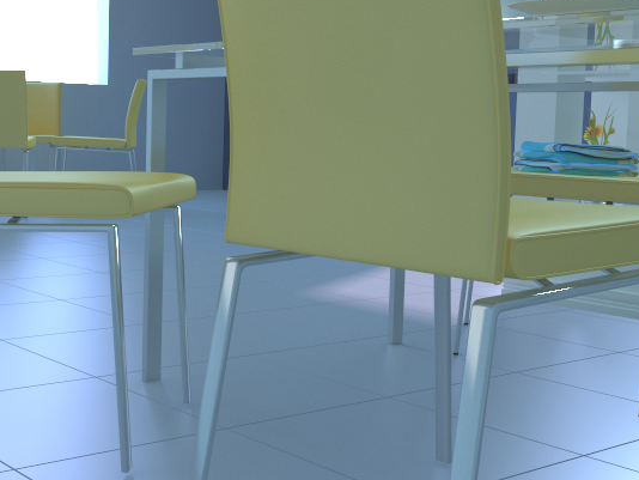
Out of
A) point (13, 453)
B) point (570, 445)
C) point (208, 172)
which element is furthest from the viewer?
point (208, 172)

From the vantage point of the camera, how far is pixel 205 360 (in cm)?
208

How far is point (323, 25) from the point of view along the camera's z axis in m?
1.00

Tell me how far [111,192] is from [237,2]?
0.36m

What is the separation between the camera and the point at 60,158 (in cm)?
635

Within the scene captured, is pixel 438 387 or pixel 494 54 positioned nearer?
pixel 494 54

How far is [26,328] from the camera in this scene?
7.61 ft

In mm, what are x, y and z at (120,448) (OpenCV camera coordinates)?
(-260, 272, 1376)

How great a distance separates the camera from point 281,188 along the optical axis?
1085 millimetres

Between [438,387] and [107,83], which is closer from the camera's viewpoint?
[438,387]

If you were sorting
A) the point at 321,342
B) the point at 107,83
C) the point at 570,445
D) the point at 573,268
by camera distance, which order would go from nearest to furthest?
the point at 573,268 < the point at 570,445 < the point at 321,342 < the point at 107,83

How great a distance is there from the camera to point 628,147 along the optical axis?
2769 millimetres

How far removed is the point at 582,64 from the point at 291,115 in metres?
0.35

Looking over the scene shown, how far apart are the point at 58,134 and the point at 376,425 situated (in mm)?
5004

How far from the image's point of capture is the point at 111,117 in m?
6.96

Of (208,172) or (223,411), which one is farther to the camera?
(208,172)

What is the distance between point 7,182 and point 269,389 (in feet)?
2.26

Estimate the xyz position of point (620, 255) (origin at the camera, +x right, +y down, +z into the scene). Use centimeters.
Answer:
(29, 1, 105)

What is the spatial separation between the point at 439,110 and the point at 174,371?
3.80 ft

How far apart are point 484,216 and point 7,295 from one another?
207cm

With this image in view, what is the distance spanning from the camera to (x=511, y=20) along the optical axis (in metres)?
1.22

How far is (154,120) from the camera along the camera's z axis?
1.84 meters

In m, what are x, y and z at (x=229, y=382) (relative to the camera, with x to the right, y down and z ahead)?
(-0.16, 0.26, 1.91)
